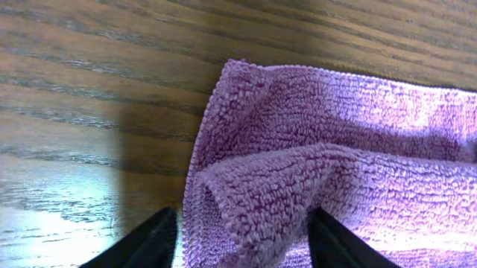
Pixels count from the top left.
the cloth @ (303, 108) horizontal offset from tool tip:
3 centimeters right
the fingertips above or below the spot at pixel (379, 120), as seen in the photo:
below
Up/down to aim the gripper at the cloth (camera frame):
up
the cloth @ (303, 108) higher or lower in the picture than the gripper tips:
higher
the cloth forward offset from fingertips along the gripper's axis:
3 centimeters
